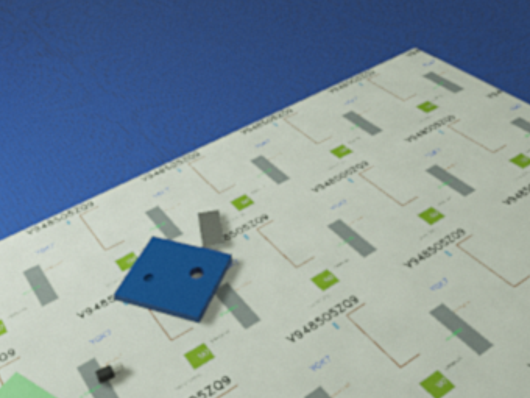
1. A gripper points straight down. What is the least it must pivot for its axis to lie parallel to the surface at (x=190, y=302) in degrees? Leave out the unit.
90
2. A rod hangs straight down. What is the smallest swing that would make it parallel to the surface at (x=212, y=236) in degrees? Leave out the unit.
88
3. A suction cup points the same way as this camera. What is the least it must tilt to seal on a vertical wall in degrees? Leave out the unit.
42
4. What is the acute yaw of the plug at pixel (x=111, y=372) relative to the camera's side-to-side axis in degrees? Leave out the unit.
29
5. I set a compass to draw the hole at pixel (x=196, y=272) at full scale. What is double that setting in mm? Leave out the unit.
23
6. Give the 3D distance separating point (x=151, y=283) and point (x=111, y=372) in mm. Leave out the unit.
160
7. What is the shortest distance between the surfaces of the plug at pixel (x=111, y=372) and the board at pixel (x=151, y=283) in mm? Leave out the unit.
99
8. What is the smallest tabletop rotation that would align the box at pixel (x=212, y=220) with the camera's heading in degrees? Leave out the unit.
7
